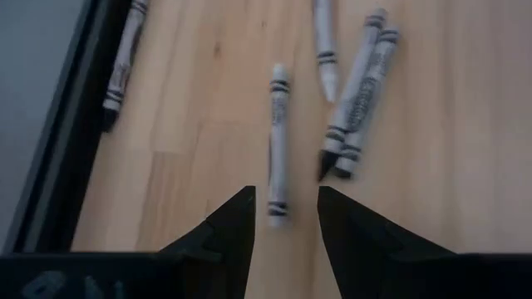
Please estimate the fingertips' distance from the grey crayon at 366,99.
Roughly 2.3 in.
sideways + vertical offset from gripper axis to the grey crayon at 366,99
1.4 in right and 1.4 in up.
